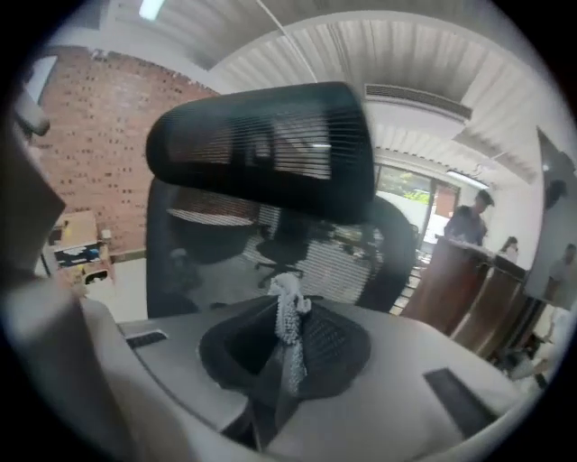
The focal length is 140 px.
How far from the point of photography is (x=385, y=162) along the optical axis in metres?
2.693
